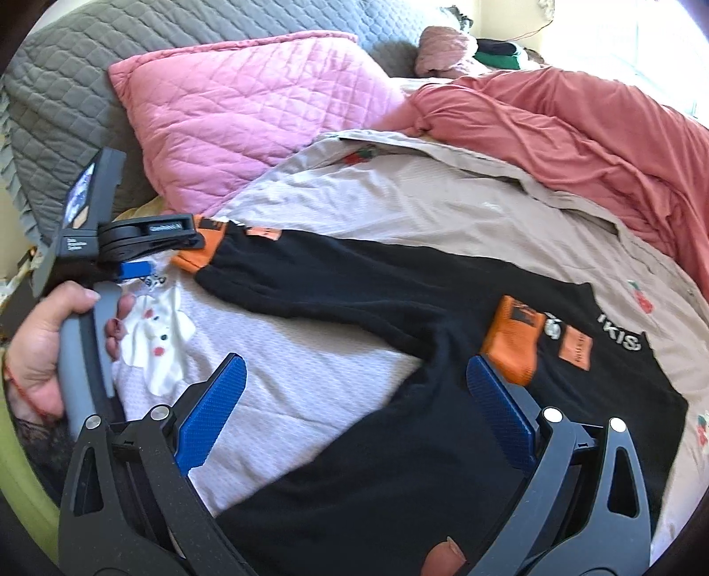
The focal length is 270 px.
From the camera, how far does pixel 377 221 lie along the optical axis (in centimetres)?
36.0

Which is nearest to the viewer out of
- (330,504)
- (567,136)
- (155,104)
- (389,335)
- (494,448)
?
(330,504)

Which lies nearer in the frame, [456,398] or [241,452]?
[241,452]

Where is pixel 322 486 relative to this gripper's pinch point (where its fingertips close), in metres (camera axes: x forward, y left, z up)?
(0.013, 0.022, -0.098)

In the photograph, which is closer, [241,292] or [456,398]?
[456,398]

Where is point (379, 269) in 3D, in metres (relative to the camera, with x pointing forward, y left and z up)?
(0.295, -0.027, 0.014)

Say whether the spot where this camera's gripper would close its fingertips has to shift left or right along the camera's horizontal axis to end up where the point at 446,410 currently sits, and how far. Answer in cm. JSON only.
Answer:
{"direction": "right", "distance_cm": 7.0}

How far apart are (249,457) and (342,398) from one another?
89mm

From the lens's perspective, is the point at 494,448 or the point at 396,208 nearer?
the point at 494,448

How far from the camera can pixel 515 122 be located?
16.75 inches

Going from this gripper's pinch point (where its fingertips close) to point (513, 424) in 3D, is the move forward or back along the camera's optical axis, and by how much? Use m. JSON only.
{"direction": "back", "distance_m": 0.061}

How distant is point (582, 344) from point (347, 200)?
1.219 ft

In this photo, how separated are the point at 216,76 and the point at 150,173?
0.726 feet

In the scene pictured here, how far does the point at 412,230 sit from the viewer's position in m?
0.35

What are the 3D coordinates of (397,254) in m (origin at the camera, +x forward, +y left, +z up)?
(0.314, -0.050, 0.032)

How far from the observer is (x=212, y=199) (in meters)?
0.41

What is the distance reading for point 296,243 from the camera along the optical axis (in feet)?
1.07

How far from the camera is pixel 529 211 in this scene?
385mm

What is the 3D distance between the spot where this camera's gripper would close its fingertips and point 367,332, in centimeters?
11.9

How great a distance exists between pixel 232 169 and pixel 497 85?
2.288ft

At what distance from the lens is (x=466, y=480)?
5.68 inches

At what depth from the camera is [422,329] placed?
23.9cm

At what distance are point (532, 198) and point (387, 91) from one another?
17.08 inches

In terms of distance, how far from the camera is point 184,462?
0.179ft

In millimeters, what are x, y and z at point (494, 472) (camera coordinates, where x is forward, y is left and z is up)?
(147, -105, -142)

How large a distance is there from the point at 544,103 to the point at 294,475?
2.522 ft

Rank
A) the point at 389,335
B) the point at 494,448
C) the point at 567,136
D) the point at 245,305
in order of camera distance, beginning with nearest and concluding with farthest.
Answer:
1. the point at 494,448
2. the point at 389,335
3. the point at 245,305
4. the point at 567,136
